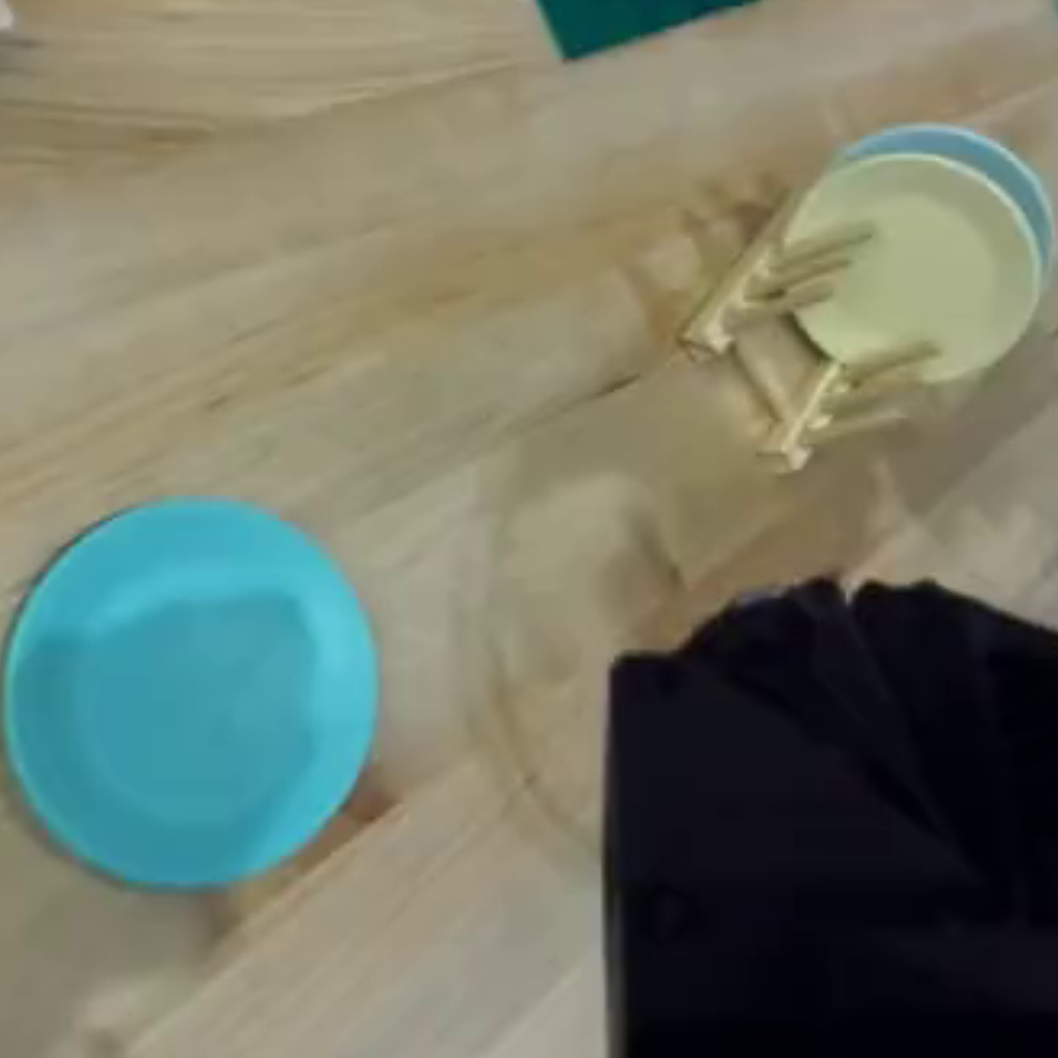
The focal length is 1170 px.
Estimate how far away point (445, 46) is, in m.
0.464
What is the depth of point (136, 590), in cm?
34.8
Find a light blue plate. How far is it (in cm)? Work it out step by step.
Location: (191, 686)
Opposite edges: (191, 500), (191, 885)
Span in the image = 885 - 500 = 385 px
Physical span ≈ 11.4 cm
Distance = focal length × physical span / span in the image = 1170 × 11.4 / 385 = 34.6 cm
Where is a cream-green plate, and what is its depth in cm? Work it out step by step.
Location: (943, 284)
Opposite edges: (893, 353), (937, 159)
Span in the image = √((937 - 893)² + (353 - 159)²) = 199 px
Physical span ≈ 9.3 cm
Distance = focal length × physical span / span in the image = 1170 × 9.3 / 199 = 54.7 cm
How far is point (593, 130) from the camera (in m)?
0.510
